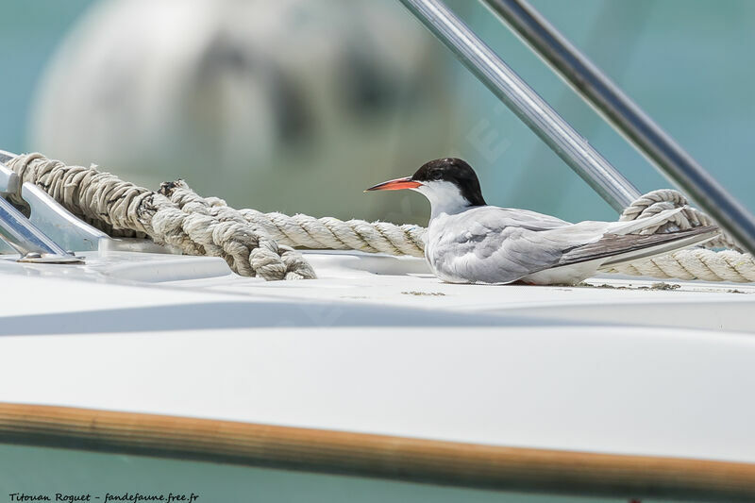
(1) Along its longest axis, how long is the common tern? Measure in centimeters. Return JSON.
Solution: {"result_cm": 33}
